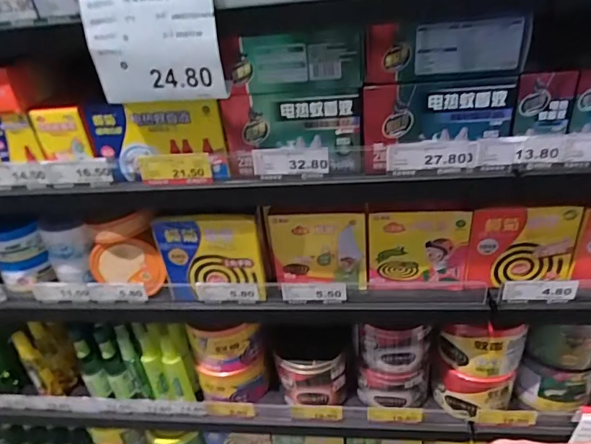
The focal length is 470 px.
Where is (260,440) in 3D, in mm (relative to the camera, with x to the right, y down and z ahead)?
(-69, 428, 913)

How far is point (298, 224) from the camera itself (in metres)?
0.642

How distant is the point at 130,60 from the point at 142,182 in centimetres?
16.0

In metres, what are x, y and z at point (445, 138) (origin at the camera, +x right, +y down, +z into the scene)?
(0.169, -0.094, 0.527)

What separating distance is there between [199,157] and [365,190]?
0.207 metres

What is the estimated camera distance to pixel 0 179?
61.5 centimetres

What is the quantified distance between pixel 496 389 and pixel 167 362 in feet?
1.801

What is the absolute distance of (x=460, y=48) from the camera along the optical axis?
0.480m

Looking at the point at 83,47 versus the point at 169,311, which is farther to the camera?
the point at 169,311

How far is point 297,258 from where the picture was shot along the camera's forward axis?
676 mm

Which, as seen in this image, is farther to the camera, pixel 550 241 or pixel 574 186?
pixel 550 241

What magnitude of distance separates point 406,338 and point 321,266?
179mm

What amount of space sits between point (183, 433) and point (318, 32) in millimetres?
779

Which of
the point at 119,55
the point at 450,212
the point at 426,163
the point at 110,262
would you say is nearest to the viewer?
the point at 119,55

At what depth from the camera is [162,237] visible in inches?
25.51

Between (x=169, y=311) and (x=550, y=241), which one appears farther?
(x=169, y=311)

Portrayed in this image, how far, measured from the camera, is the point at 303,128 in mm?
545

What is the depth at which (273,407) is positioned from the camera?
2.719ft

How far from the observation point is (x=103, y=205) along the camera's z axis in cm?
62.2

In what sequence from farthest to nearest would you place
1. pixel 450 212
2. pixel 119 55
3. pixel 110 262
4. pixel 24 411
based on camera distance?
pixel 24 411
pixel 110 262
pixel 450 212
pixel 119 55

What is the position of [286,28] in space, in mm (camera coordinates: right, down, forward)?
(-9, -198, 475)

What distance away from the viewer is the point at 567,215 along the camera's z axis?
59.1cm

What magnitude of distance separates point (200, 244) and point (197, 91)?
0.230m
